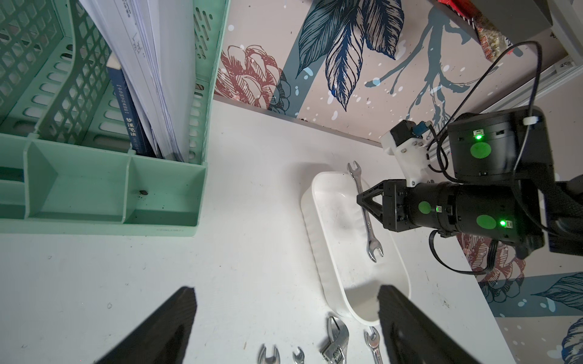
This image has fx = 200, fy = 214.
Laterally, the organiser at (x=77, y=185) lies away from the gripper tips by 10.2 in left.
The z-distance from the camera to the organiser at (x=77, y=185) is 9.9 in.
